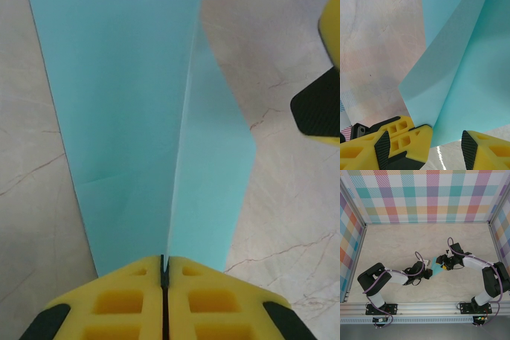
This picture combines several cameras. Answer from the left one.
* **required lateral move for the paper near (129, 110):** Left.
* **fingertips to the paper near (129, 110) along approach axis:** 60 millimeters.
